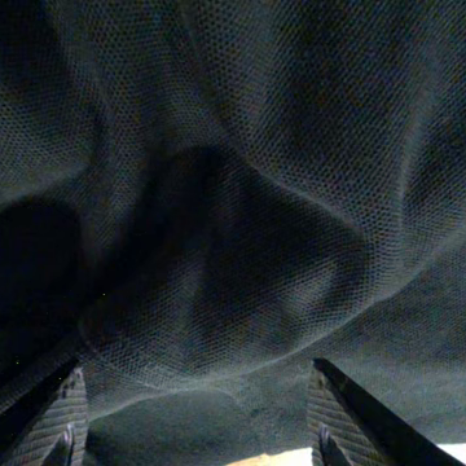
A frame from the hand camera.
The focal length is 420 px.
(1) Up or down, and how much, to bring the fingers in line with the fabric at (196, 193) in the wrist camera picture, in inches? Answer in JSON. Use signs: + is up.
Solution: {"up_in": 1.4}
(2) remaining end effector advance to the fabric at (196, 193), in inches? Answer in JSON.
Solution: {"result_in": 1.1}
